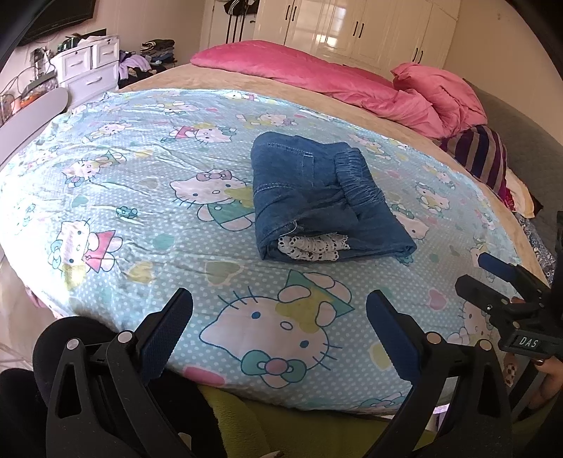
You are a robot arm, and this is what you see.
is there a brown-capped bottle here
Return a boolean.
false

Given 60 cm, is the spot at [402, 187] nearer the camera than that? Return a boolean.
true

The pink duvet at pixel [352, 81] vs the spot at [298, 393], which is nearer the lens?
the spot at [298, 393]

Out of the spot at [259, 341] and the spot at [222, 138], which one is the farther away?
the spot at [222, 138]

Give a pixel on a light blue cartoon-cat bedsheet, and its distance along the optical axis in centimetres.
[147, 197], 22.2 cm

